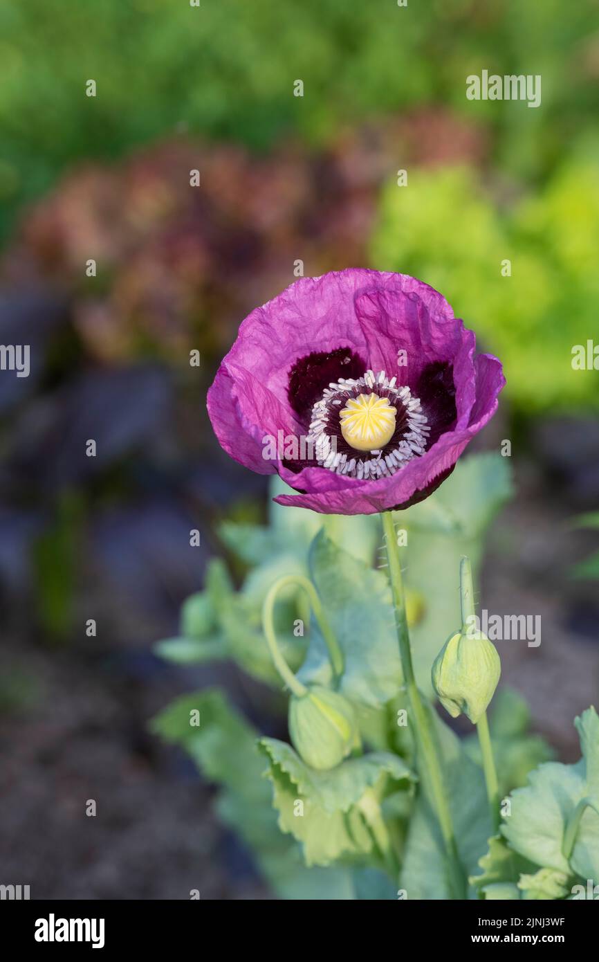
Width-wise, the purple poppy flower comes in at 9 cm.
